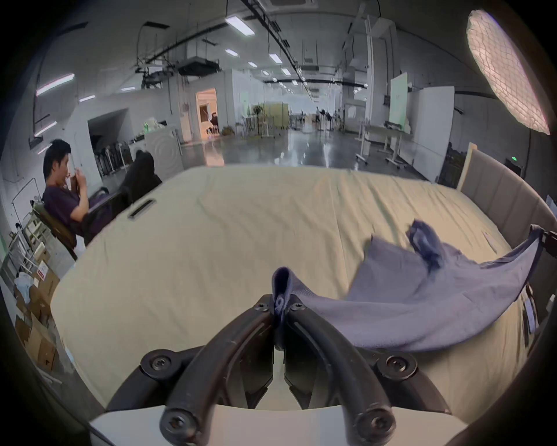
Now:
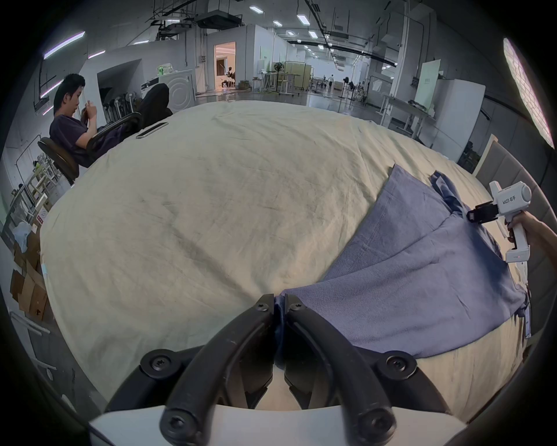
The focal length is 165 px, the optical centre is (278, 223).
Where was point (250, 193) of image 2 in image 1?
[240, 312]
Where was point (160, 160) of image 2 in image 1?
[157, 263]
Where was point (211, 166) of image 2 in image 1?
[203, 279]
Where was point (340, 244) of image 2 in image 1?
hidden
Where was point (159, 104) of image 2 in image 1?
[145, 175]
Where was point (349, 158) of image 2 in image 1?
[326, 246]
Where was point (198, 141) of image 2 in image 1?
[187, 239]
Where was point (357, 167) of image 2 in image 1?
[333, 256]
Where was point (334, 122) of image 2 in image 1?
[313, 187]
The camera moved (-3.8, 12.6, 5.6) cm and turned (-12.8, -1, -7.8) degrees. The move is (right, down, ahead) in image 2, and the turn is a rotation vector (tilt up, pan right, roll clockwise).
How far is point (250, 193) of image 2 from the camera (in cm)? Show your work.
Match in image 1: (240, 312)
Lens distortion: too large to triangulate
Depth: about 22.8 cm
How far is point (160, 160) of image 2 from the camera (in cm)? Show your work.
Match in image 1: (157, 263)
Lens distortion: too large to triangulate
Depth: about 29.9 cm
